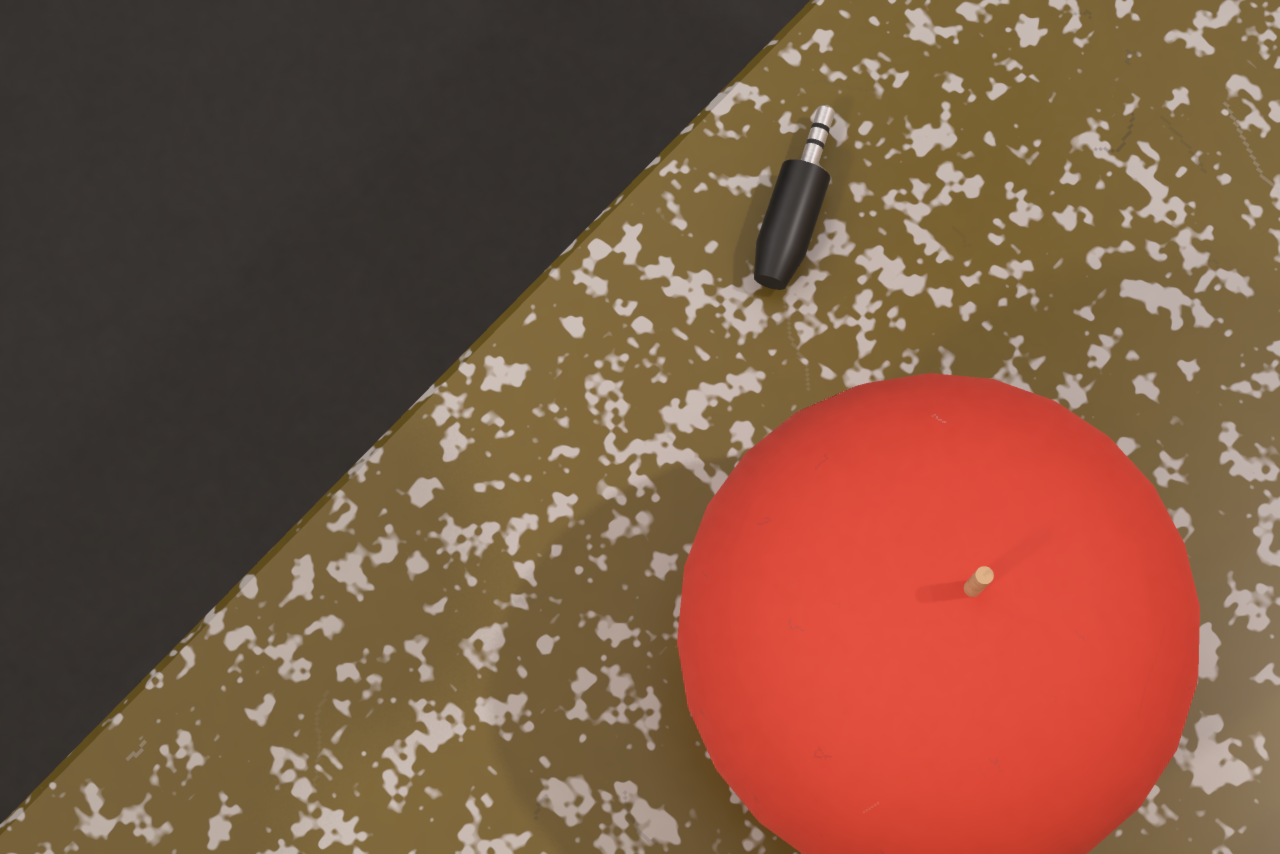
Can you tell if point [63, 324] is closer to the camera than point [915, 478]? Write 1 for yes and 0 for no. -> 0
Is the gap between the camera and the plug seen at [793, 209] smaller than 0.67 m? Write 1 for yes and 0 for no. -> 1
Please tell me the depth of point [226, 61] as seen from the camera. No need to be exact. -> about 1.37 m
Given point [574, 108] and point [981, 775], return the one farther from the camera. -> point [574, 108]
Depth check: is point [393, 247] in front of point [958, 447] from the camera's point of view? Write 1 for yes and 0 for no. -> 0
